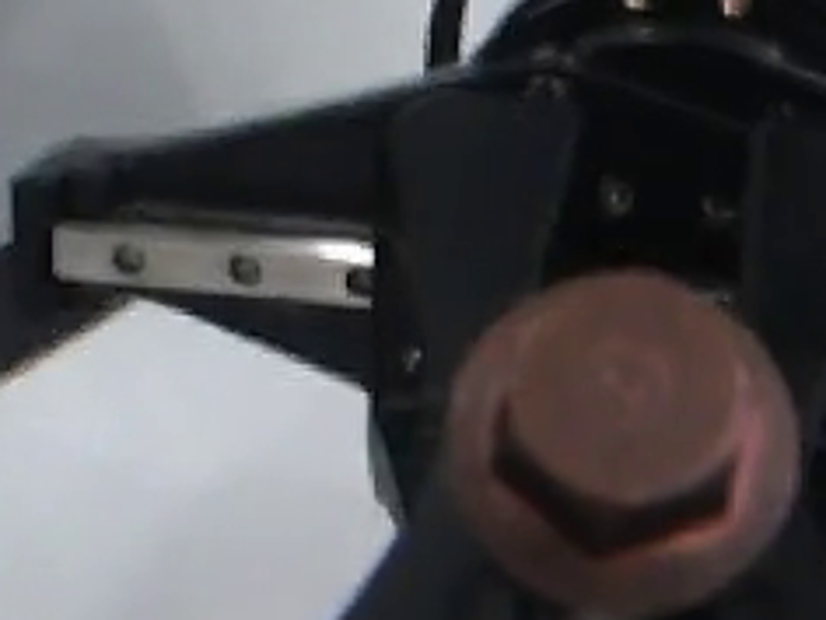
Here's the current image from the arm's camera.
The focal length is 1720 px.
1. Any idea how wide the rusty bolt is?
0.019 meters.
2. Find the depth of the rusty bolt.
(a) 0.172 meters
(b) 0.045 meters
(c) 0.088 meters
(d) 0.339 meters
c
